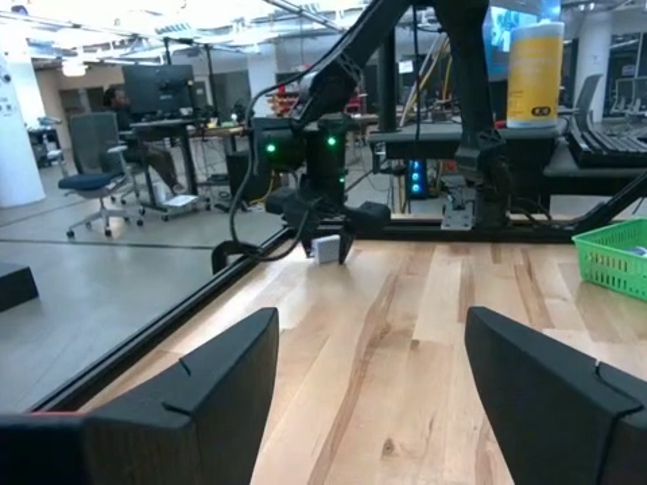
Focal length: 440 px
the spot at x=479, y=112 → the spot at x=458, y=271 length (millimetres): 252
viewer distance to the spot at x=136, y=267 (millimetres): 3271
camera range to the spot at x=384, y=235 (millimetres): 778
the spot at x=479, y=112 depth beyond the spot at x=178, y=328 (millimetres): 145
